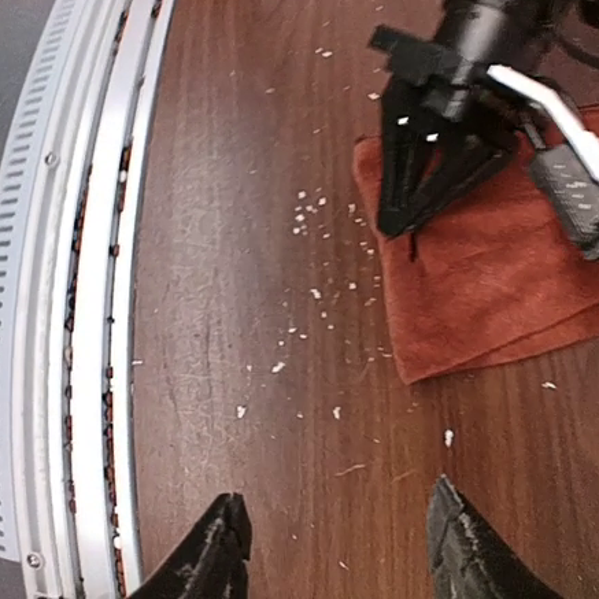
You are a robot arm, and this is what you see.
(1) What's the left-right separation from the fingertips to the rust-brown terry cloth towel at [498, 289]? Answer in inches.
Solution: right by 3.7 inches
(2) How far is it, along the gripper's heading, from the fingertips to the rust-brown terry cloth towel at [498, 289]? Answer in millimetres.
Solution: ~172 millimetres
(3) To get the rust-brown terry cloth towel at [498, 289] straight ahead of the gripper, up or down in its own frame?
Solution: down
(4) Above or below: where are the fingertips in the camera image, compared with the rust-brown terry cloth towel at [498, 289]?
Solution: below
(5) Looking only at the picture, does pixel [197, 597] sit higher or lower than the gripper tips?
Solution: lower
